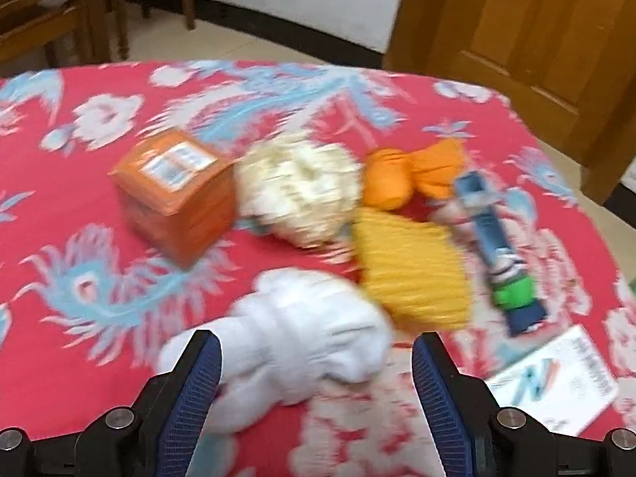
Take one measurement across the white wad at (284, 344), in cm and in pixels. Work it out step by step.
Physical span ~ 5.8 cm
Opposite edges: (258, 276), (306, 400)
Apparent span = sqrt((306 - 258)**2 + (400 - 276)**2) = 133 px
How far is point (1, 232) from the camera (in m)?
0.19
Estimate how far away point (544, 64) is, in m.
1.25
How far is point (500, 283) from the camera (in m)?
0.20
